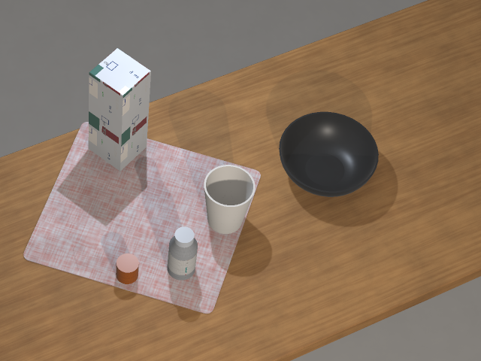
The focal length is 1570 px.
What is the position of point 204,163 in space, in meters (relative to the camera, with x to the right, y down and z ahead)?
(-0.059, -0.028, 2.605)

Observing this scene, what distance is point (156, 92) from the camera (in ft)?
12.292

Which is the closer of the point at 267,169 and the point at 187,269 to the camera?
the point at 187,269

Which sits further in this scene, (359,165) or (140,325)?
(359,165)

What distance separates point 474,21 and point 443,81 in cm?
16.0

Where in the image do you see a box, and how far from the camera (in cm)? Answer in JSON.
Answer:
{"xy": [119, 108], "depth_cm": 245.0}

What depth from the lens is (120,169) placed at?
8.457 ft

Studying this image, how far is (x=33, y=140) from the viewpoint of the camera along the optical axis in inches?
143.09

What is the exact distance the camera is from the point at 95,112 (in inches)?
98.73

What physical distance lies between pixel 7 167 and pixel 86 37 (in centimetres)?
129.7

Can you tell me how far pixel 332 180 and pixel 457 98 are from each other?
298 millimetres

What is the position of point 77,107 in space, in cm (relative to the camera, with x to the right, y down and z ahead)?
(-38.6, -17.1, 369.9)

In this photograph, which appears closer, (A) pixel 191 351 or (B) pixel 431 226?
(A) pixel 191 351

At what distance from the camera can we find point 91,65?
377.7 cm

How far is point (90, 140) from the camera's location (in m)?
2.578

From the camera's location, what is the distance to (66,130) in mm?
3659

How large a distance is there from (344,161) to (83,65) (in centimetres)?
129.5

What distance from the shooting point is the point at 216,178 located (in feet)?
8.201

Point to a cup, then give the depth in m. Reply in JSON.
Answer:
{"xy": [228, 197], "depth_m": 2.542}
